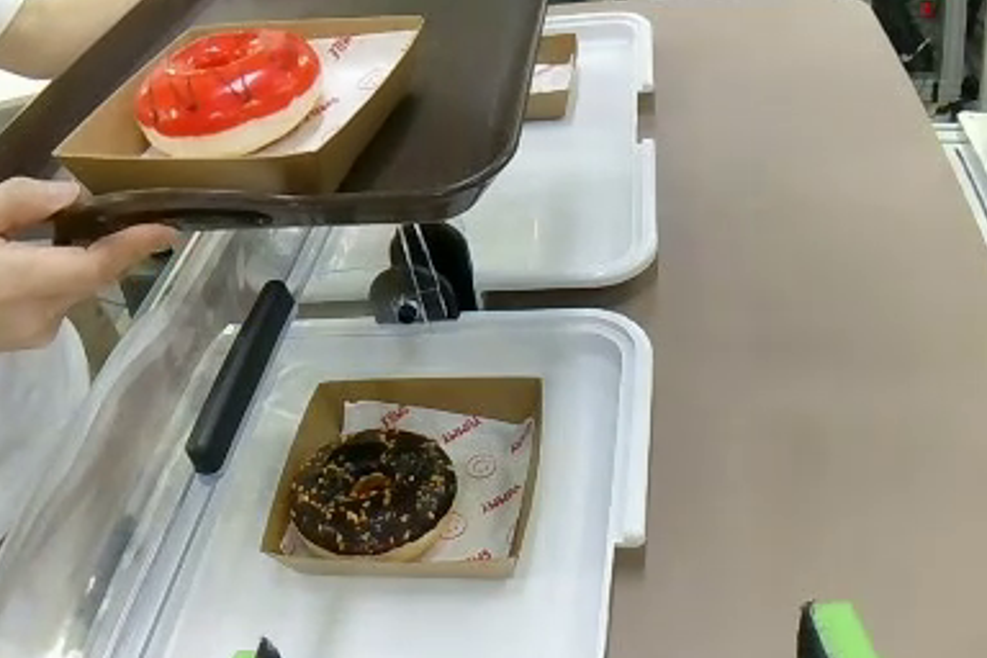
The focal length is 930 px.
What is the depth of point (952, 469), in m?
0.482
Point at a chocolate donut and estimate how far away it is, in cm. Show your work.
Location: (373, 497)
Edge pixels: (291, 489), (453, 499)
Size in the image = √((453 - 291)² + (499 - 489)²) = 162 px
Actual size ≈ 9.1 cm
Depth = focal length × actual size / size in the image = 930 × 9.1 / 162 = 52.2 cm
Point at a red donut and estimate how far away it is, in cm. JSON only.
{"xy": [224, 93], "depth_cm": 41.3}
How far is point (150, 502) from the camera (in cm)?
33.9
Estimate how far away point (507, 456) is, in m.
0.539
